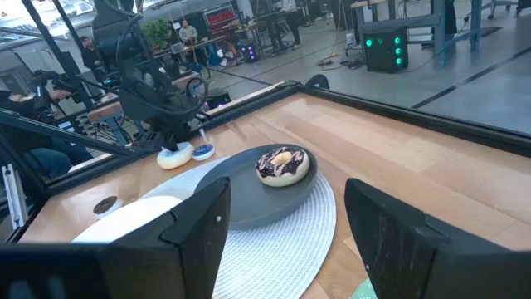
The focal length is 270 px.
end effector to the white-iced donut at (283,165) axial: 26 centimetres.
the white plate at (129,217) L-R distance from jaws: 22 centimetres to the left.
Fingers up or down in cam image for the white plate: Down.
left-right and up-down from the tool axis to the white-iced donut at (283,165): 2 centimetres to the right / 10 centimetres down.
